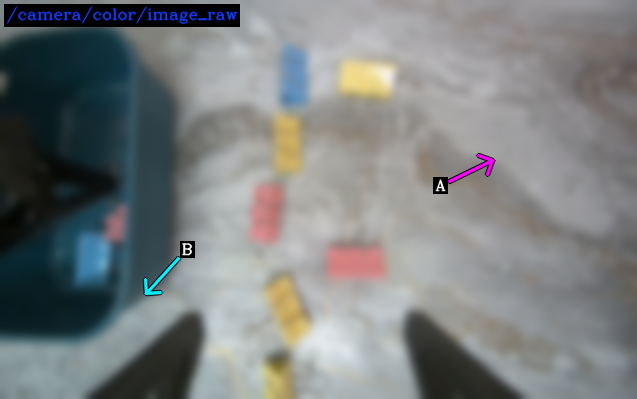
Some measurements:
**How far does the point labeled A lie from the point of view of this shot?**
20.5 cm

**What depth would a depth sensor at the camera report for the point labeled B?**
19.4 cm

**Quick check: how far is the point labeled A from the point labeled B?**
33.1 cm

